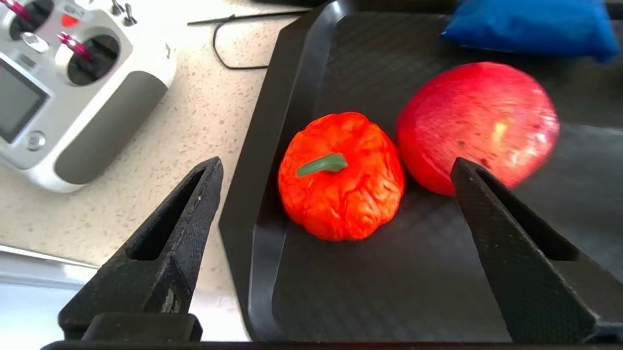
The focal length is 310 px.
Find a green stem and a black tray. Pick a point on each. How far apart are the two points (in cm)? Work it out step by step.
Green stem: pixel (330, 163), depth ≈ 18.4 cm
Black tray: pixel (379, 286), depth ≈ 21.2 cm
Difference in the image plane ≈ 9.0 cm
Depth difference = 21.2 - 18.4 = 2.8 cm
Distance = sqrt(difference in the image plane^2 + depth difference^2) = sqrt(9.0^2 + 2.8^2) = 9.4 cm
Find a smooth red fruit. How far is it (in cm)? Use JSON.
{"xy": [477, 124], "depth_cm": 18.1}
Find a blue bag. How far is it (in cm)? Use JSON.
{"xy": [530, 24], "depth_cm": 24.2}
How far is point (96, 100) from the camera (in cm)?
24.9
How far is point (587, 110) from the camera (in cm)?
25.0
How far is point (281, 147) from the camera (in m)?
0.241
